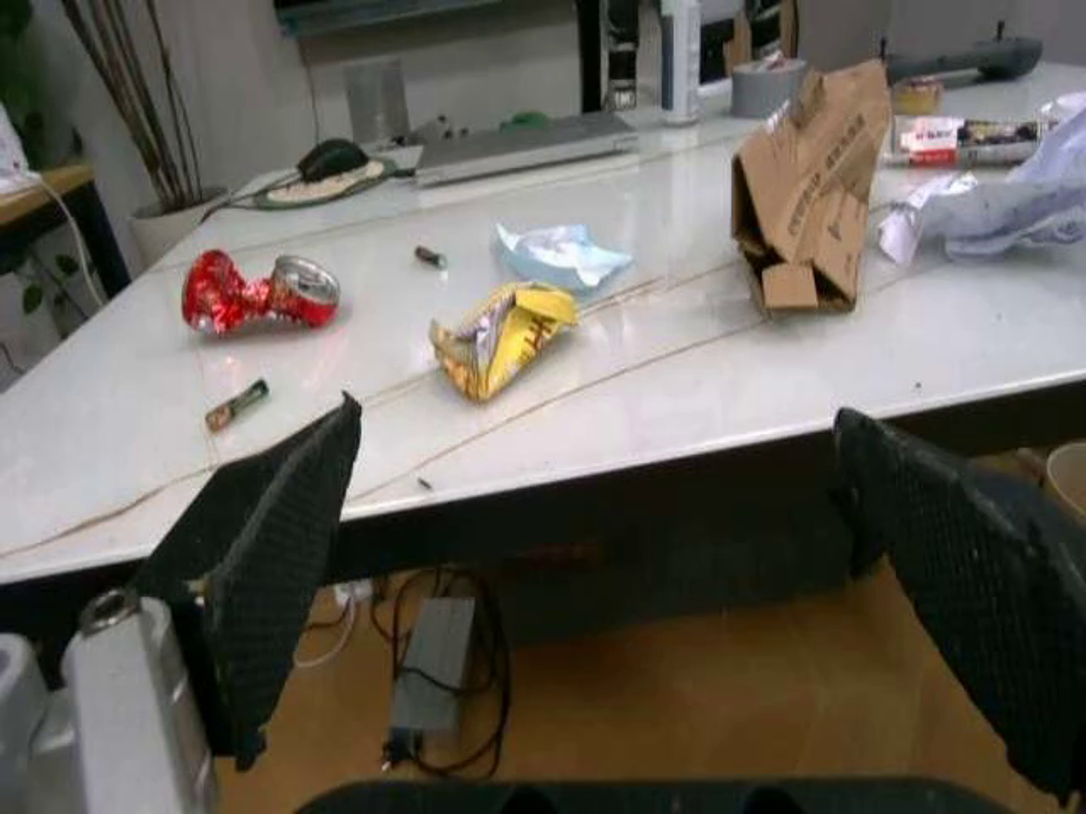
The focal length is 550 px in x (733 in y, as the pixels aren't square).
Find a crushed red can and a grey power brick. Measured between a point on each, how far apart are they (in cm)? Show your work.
Crushed red can: pixel (221, 301), depth ≈ 45.2 cm
Grey power brick: pixel (425, 708), depth ≈ 107.0 cm
Offset in the image plane ≈ 51.4 cm
Depth offset = 107.0 - 45.2 = 61.8 cm
Distance = √(offset in the image plane² + depth offset²) = √(51.4² + 61.8²) = 80.4 cm
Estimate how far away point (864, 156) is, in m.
0.456
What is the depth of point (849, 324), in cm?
36.4
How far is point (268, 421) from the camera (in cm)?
36.3
